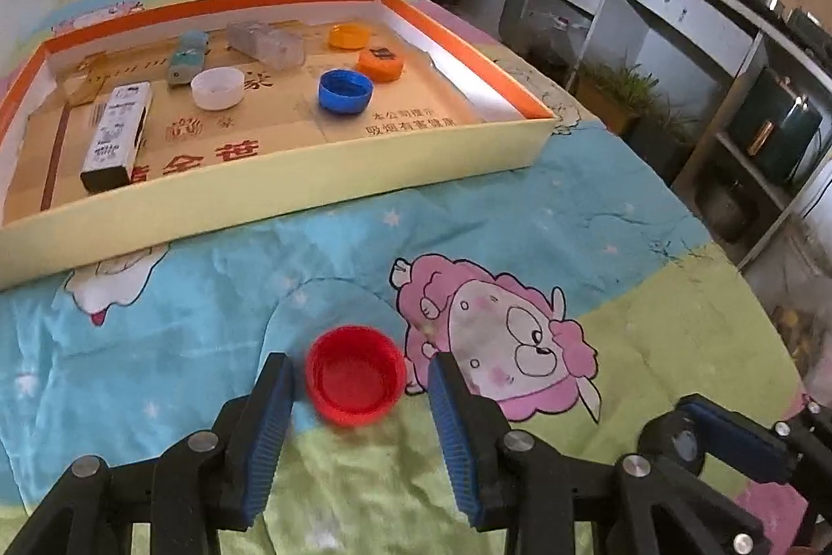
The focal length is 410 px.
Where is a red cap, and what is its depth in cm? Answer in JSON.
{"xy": [356, 380], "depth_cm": 12.5}
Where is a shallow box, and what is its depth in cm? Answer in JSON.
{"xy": [263, 187], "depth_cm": 14.8}
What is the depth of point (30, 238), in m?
0.11
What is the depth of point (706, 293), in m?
0.17
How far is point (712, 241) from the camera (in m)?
0.20
